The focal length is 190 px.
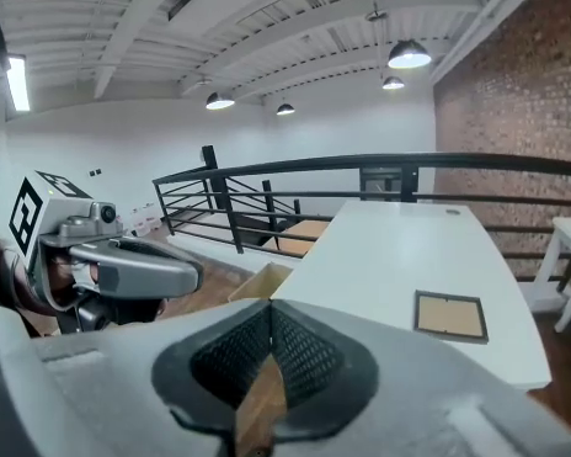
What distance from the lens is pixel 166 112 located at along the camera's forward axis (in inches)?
118.90

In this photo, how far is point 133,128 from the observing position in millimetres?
2557

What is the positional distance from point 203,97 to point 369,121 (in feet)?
14.932

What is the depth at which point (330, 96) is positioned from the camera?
4.646m

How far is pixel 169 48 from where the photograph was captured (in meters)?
1.772

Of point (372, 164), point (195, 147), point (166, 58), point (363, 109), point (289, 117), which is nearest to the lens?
point (372, 164)

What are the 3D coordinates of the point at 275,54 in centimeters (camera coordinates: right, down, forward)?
(-15.4, -344.9, 278.8)

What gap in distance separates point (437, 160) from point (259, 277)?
1235 mm

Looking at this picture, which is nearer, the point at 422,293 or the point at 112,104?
the point at 422,293

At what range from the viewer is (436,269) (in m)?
0.425

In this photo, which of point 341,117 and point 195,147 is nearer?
point 195,147

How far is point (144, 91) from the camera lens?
8.273ft

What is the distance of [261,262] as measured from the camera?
1.784 meters

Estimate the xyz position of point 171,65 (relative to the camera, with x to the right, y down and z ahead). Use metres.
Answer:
(-2.076, -2.951, 2.286)

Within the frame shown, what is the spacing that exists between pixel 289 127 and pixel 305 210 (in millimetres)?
2778

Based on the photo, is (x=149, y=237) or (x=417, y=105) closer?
(x=149, y=237)

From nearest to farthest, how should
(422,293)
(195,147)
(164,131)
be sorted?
(422,293), (164,131), (195,147)

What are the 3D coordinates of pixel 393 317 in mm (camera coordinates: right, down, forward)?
(220, 184, 343)

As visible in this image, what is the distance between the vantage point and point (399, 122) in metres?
4.248

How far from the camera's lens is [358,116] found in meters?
4.602

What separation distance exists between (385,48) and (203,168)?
4283 mm

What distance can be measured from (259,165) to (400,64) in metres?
2.126

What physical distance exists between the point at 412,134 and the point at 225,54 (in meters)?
5.009
